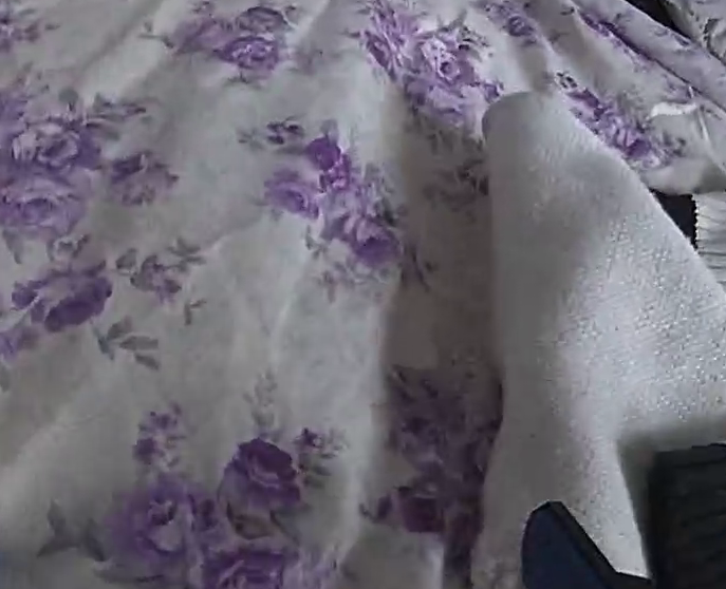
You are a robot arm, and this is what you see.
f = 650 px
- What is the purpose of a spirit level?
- A spirit level is used to check whether a surface is perfectly horizontal or vertical.
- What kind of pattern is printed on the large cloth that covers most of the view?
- A floral pattern
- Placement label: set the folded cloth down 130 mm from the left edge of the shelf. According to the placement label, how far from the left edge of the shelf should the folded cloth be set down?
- 130 mm
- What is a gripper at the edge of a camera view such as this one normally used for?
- Grasping and holding objects
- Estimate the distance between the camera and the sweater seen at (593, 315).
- ~6.1 in
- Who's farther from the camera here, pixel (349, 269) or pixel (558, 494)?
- Pixel (349, 269)
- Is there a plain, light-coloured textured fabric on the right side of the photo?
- Yes, a plain, light-coloured textured fabric is on the right side.
